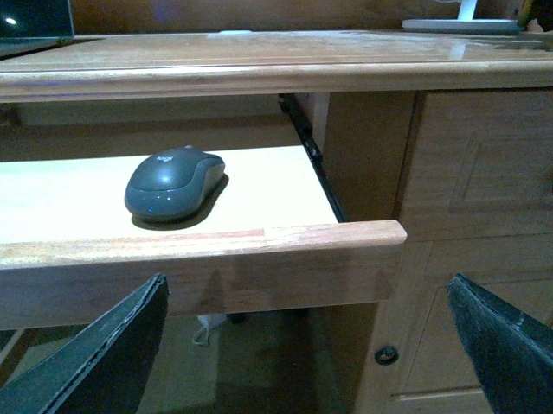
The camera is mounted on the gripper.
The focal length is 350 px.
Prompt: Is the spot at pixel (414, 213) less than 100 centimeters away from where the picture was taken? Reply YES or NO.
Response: YES

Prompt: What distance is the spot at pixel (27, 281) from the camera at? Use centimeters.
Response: about 17.7 centimeters

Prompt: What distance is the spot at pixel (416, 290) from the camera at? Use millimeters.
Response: about 502 millimeters

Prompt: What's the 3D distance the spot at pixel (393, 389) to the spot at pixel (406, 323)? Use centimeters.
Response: about 17.7 centimeters

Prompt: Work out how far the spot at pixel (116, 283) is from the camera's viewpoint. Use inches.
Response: about 7.2 inches

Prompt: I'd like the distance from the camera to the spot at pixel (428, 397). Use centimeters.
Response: about 64.4 centimeters

